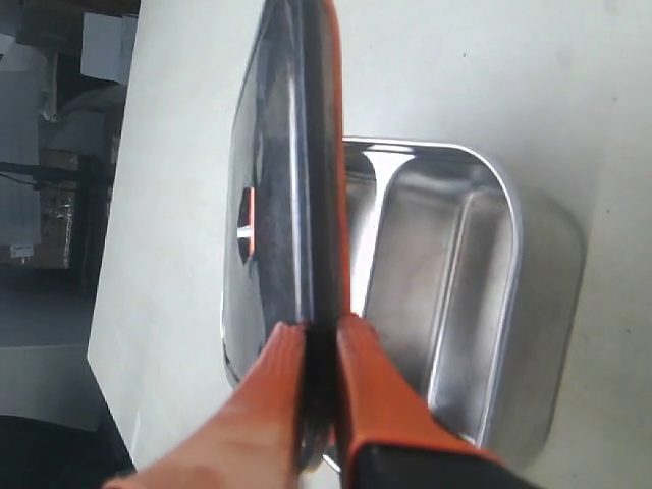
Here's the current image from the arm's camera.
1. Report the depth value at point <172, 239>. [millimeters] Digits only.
646
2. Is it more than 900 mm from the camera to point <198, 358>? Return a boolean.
false
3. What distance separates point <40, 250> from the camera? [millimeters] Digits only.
1947
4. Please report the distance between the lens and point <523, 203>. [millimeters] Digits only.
170
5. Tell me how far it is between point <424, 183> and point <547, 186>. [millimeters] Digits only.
54
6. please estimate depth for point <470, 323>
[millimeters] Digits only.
248
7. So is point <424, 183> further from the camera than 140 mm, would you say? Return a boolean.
true
